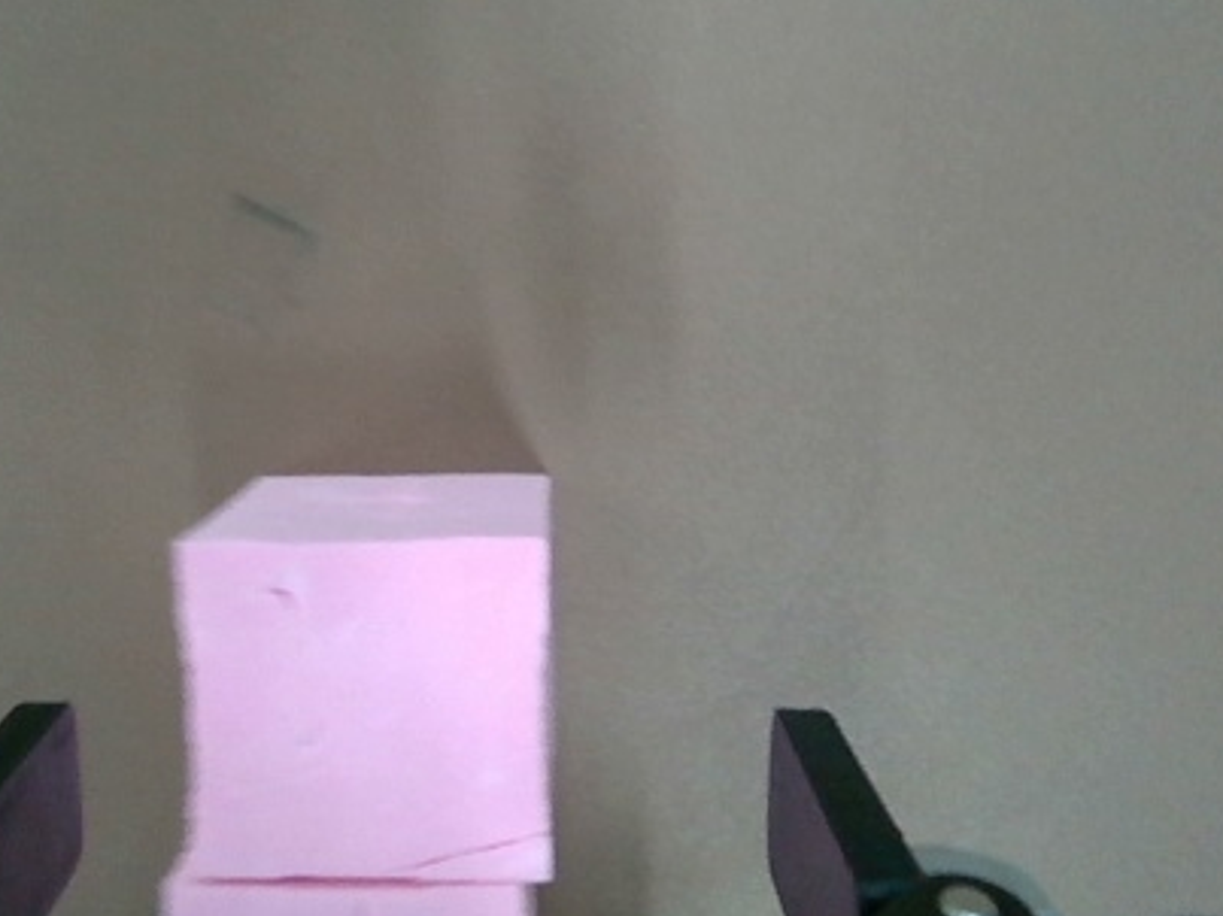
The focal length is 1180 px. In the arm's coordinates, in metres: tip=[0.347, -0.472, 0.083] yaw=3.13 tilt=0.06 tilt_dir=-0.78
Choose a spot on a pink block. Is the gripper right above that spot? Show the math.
Pink block: at (362, 620)
Where the gripper would land: (437, 727)
Offset right in the image: about -0.011 m
Offset up in the image: about 0.016 m
Image right, in the arm's axes = (cos(yaw), sin(yaw)) = (cos(3.13), sin(3.13)) = (-1.000, 0.012)
Image up, in the arm's axes = (-sin(yaw), cos(yaw)) = (-0.012, -1.000)
Move = offset right * image right + offset up * image up = -0.011 * (-1.000, 0.012) + 0.016 * (-0.012, -1.000) = (0.011, -0.016) m
Goal = tip + move = (0.347, -0.472) + (0.011, -0.016) = (0.358, -0.488) m
Distance to move = sqrt(0.011^2 + (-0.016)^2) = 0.019 m
Lined up (within 0.02 m)? 0.019 < 0.02, so yes
